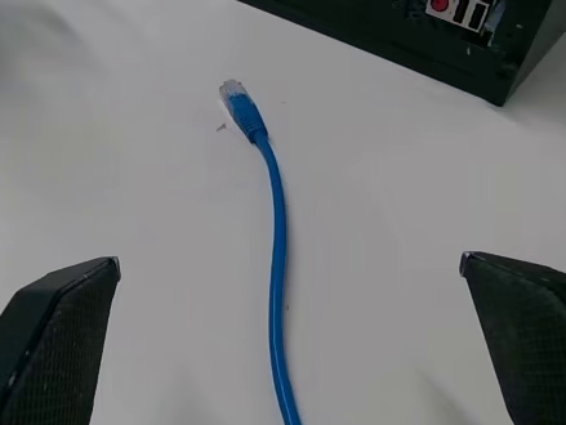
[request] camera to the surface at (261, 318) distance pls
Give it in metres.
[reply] 0.179 metres
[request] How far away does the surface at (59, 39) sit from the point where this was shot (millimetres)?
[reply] 294 millimetres
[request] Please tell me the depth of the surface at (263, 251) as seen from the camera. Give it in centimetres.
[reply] 19.9 centimetres
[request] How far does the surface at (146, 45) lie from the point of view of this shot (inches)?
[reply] 11.6 inches
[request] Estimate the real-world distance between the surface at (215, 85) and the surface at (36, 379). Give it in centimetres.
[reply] 23.0 centimetres
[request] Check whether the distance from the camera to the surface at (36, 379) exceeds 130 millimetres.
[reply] no
